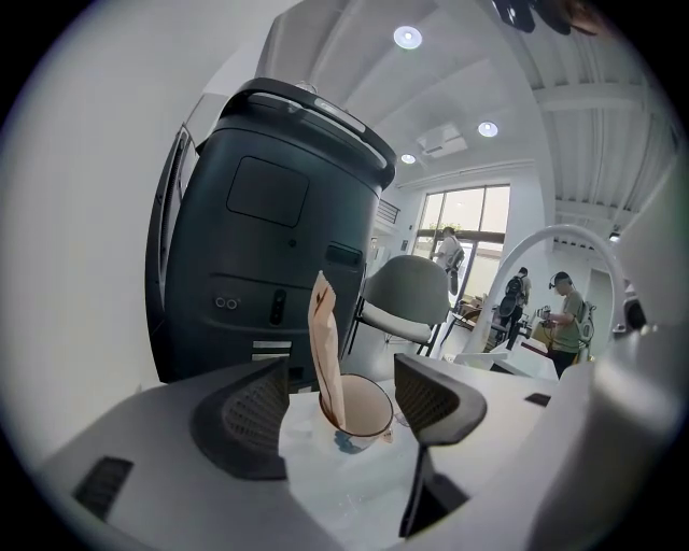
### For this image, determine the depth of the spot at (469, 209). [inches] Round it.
That's 165in.

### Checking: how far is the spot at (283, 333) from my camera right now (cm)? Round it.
Approximately 38cm.

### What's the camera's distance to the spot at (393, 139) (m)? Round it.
The spot at (393, 139) sits about 4.32m away.

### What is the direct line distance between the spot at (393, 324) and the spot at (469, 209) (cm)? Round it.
Somewhere around 561cm.

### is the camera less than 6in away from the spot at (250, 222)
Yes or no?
no

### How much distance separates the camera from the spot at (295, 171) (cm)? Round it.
The depth is 31cm.

